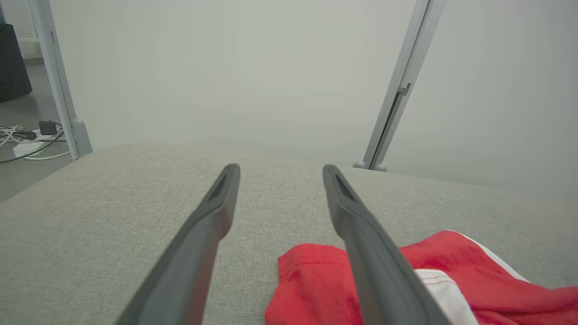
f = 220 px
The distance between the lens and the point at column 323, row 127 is 67.9 cm.
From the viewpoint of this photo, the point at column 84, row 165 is 33.0 cm away.
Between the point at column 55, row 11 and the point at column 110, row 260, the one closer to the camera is the point at column 110, row 260.
